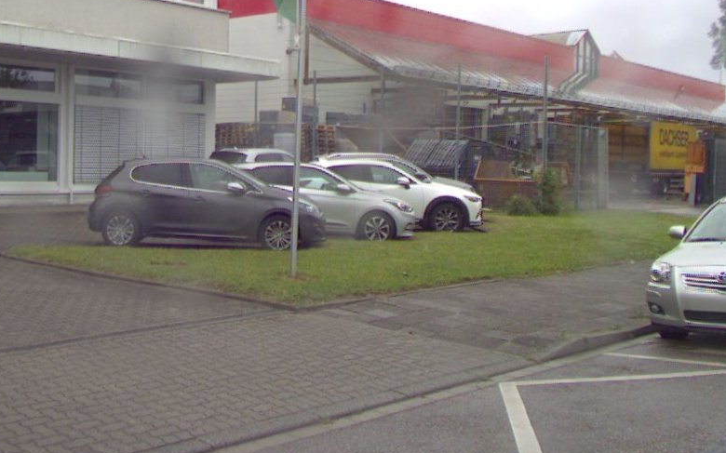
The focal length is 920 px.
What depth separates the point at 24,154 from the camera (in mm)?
24812

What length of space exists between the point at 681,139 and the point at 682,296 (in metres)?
45.5

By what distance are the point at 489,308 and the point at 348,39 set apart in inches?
1386

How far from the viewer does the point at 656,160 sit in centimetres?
4987

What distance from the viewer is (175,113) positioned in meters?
26.7

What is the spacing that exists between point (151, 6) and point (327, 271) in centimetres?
1609

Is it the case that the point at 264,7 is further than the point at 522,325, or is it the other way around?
the point at 264,7

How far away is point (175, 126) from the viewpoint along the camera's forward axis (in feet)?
87.4

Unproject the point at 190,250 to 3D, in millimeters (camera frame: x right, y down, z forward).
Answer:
(-2566, 360, 13651)

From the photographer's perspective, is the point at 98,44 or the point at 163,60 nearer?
the point at 98,44

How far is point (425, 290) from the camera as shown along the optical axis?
1124cm

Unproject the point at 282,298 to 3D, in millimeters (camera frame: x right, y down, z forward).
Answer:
(-863, 730, 9845)

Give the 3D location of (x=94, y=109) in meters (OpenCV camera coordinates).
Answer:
(-7.17, -3.02, 24.02)

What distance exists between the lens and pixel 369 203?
1725 centimetres

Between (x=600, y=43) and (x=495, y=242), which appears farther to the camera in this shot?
(x=600, y=43)

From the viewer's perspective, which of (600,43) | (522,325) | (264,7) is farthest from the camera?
(600,43)

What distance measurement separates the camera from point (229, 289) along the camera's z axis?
10161mm

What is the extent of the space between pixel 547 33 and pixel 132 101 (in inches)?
1856

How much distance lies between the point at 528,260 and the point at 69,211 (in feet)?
37.7

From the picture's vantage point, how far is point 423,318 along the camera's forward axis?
9.67 m

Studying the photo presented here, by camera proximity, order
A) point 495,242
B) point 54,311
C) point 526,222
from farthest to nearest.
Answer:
point 526,222
point 495,242
point 54,311

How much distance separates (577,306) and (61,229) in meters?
10.00

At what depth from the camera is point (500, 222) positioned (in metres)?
21.4
